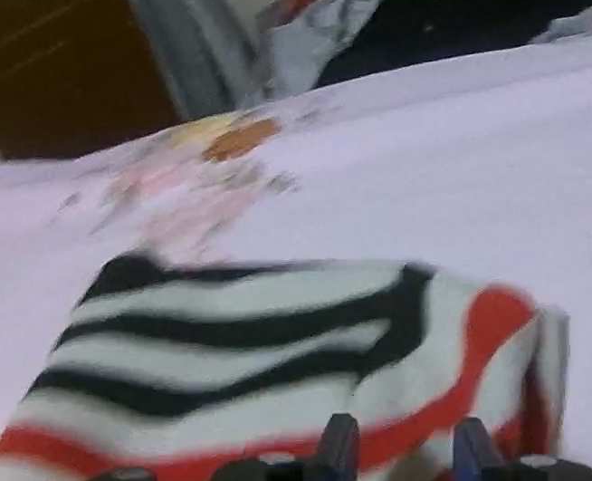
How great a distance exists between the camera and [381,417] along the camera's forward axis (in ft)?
0.670

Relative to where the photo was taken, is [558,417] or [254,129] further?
[254,129]

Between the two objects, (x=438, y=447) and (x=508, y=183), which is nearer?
(x=438, y=447)

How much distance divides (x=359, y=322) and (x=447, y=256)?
7.5 centimetres

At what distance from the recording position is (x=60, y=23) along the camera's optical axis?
1959mm

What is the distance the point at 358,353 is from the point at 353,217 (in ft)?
0.442

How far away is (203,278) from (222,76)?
5.158ft

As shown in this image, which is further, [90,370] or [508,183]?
[508,183]

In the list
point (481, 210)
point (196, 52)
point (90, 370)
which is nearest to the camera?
point (90, 370)

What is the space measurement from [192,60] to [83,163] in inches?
50.63

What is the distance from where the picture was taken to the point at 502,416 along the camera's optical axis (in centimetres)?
18.8

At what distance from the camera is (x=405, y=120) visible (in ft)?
1.335

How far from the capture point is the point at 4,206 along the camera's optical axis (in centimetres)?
55.5

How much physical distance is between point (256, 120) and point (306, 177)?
0.361 feet

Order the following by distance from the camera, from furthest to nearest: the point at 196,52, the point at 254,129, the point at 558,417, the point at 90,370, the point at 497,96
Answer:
the point at 196,52 > the point at 254,129 > the point at 497,96 > the point at 90,370 > the point at 558,417

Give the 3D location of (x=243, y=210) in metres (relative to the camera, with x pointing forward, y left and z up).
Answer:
(0.405, 0.032, 0.018)

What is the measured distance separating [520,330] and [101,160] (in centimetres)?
42.7

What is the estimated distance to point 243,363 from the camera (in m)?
0.265

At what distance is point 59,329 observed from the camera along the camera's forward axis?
15.30 inches

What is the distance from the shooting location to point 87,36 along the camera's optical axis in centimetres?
196.3

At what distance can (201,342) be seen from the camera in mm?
280

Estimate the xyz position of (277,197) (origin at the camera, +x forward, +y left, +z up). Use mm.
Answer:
(402, 11, 26)

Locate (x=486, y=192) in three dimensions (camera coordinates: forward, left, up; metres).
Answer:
(0.324, -0.094, 0.024)
